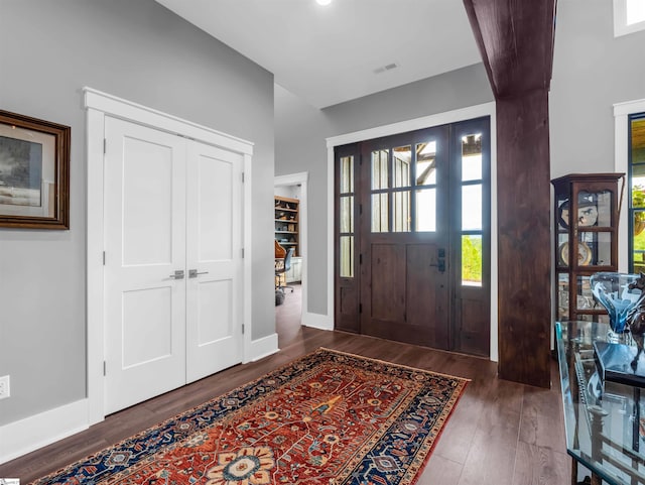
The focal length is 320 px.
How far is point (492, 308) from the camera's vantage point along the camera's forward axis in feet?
10.4

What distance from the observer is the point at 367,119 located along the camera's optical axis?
397 centimetres

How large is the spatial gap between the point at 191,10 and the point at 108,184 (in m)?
1.53

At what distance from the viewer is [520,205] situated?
2.60 m

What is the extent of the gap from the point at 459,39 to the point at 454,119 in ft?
2.39

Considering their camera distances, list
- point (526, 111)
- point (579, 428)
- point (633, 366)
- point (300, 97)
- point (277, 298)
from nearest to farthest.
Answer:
point (579, 428) < point (633, 366) < point (526, 111) < point (300, 97) < point (277, 298)

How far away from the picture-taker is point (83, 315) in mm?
2027

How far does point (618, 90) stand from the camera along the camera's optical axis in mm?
2867

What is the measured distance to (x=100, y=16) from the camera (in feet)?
6.93

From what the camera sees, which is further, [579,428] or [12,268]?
[12,268]

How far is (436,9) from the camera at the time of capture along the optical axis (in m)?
2.49

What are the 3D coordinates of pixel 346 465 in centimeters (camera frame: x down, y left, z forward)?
(116, -12, 165)

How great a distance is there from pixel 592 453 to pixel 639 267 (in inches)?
123

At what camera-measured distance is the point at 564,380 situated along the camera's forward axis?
3.65 ft

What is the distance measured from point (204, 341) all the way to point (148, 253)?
35.9 inches

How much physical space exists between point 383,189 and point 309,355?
2.10 m

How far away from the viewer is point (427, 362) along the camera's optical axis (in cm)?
308

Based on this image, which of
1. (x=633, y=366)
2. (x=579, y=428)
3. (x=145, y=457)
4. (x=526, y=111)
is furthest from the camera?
(x=526, y=111)

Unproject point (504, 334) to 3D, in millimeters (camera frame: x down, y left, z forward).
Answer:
(771, -1529, 2668)

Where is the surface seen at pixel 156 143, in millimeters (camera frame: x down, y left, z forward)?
(-757, 1271, 2434)

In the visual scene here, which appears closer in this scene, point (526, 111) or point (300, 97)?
point (526, 111)

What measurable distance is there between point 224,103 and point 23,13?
1387 millimetres

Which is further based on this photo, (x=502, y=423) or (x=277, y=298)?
(x=277, y=298)
